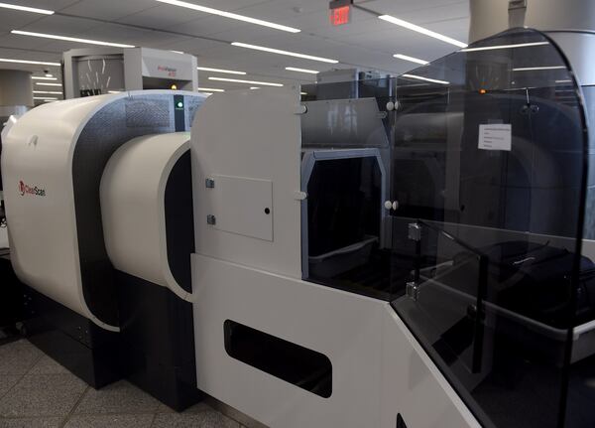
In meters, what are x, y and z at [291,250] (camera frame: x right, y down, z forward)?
(-0.02, 0.13, 1.72)

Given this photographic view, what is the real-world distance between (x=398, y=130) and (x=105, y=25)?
5697mm

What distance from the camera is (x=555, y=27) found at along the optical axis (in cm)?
183

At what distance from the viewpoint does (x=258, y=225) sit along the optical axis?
1808 millimetres

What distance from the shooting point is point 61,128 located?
216 cm

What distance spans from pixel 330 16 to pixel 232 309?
4305 millimetres

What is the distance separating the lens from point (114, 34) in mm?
6453

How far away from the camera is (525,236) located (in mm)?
1703

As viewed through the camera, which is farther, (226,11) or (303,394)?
(226,11)

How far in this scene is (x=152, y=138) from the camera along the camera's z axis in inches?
85.5

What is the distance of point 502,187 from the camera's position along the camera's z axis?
4.49ft

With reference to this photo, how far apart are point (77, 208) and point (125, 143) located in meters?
0.38

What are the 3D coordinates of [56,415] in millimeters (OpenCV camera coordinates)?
(-1108, 924, 2178)

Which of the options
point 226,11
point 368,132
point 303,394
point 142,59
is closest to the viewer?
point 303,394

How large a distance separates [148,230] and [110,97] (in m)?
0.68

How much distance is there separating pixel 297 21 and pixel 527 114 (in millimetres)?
5078

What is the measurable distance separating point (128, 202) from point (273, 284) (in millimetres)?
771

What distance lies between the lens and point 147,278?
211 cm

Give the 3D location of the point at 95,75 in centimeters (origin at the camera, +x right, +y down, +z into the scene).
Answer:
(-152, -104, 358)

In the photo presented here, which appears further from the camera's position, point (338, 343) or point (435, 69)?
point (338, 343)

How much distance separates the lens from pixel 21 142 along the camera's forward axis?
244 centimetres

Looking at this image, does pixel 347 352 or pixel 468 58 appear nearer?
pixel 468 58

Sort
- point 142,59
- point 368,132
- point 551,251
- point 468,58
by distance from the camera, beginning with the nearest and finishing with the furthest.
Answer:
point 468,58 → point 551,251 → point 368,132 → point 142,59
